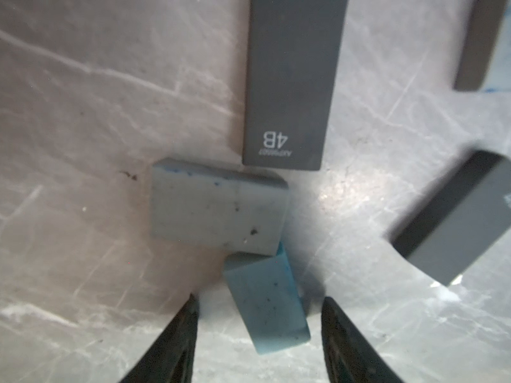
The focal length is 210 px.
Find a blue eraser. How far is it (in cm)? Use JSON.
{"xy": [267, 308], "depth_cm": 8.6}
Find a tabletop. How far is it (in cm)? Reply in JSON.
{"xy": [61, 100], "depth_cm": 6.7}
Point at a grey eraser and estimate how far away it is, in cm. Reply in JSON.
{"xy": [217, 208], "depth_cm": 7.0}
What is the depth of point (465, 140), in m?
0.076
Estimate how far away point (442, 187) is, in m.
0.081
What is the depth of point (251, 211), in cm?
7.1
